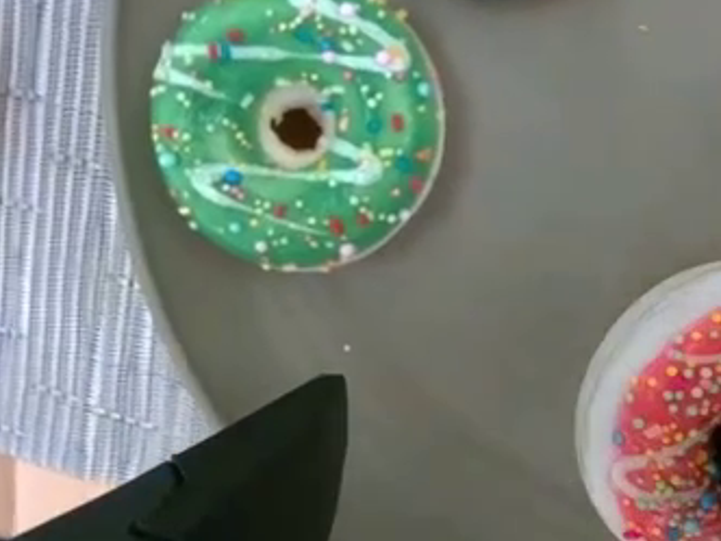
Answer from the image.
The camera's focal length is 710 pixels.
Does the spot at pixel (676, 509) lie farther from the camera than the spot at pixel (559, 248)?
no

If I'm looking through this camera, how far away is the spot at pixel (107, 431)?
17.3 centimeters

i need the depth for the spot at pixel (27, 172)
16.8 centimeters

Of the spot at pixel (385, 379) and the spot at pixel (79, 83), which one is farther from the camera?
the spot at pixel (79, 83)

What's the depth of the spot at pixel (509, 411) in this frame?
12.9 centimeters

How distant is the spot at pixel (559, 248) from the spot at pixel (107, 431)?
11.4 centimeters

